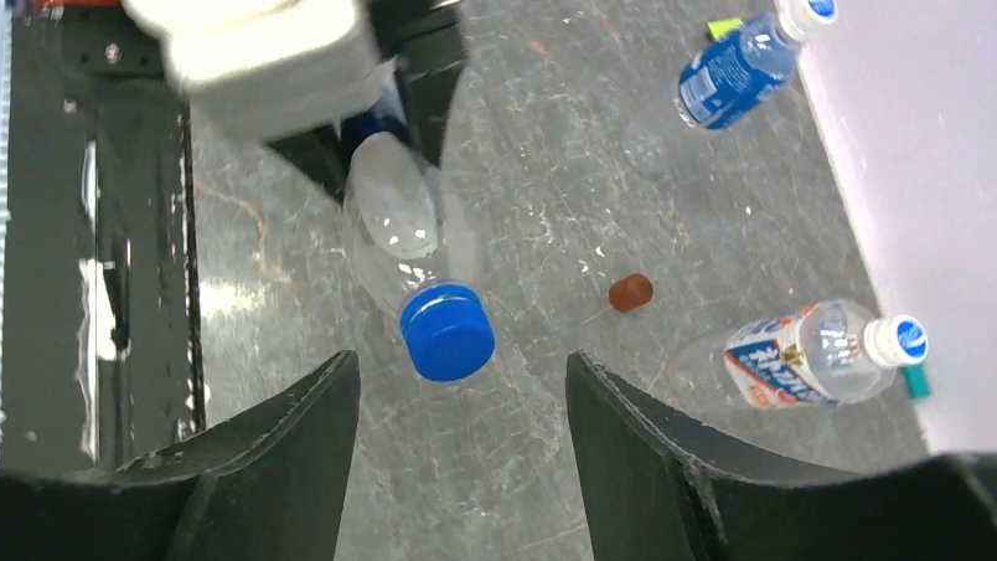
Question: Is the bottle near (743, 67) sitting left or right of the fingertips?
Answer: Should be right.

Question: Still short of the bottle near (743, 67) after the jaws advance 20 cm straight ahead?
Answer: yep

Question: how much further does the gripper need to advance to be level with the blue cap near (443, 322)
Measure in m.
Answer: Roughly 0.027 m ahead of the tips.

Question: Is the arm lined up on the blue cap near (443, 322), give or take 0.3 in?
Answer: nope

